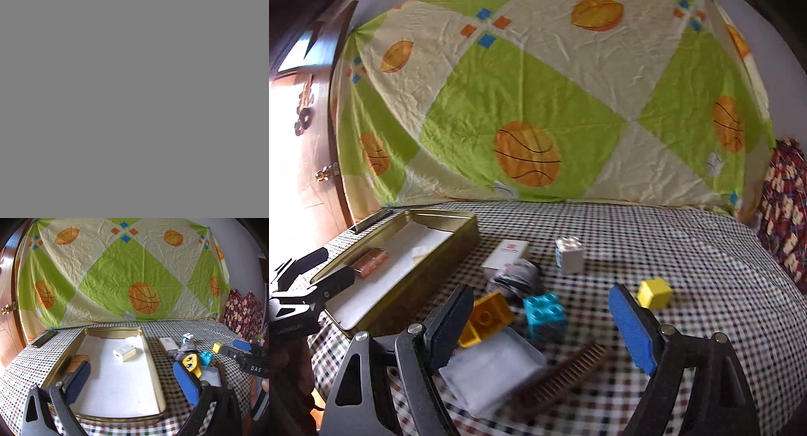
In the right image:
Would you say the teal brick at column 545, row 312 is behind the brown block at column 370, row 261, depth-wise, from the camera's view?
no

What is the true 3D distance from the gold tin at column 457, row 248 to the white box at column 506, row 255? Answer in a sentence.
The straight-line distance between the gold tin at column 457, row 248 and the white box at column 506, row 255 is 8.0 cm.

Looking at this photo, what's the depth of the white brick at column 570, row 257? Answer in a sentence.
The white brick at column 570, row 257 is at a depth of 26.0 cm.

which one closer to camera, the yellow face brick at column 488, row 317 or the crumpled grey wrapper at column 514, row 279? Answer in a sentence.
In the comparison between the yellow face brick at column 488, row 317 and the crumpled grey wrapper at column 514, row 279, the closer to the camera is the yellow face brick.

